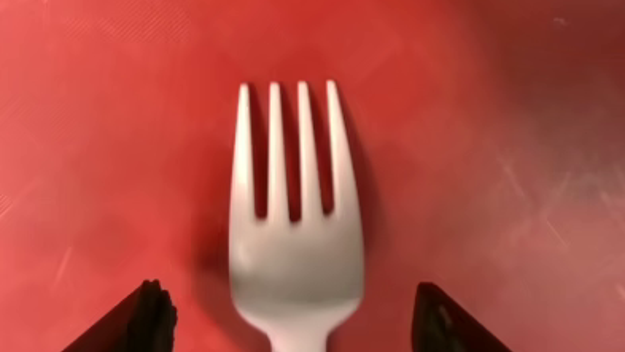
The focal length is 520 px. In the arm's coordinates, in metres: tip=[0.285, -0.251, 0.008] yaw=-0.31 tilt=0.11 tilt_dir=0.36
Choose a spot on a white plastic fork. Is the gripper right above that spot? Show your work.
White plastic fork: at (295, 260)
Where the gripper would land: (285, 285)
Error right in the picture ~ 0.002 m
Error up in the picture ~ 0.005 m
Picture right, in the arm's axes = (cos(yaw), sin(yaw)) = (cos(-0.31), sin(-0.31)) = (0.952, -0.305)
Picture up, in the arm's axes = (-sin(yaw), cos(yaw)) = (0.305, 0.952)
Move = error right * picture right + error up * picture up = 0.002 * (0.952, -0.305) + 0.005 * (0.305, 0.952) = (0.003, 0.004) m
New position = tip + move = (0.285, -0.251) + (0.003, 0.004) = (0.288, -0.247) m
Length of the move = sqrt(0.003**2 + 0.004**2) = 0.005 m
Lined up (within 0.02 m)? 0.005 < 0.02, so yes
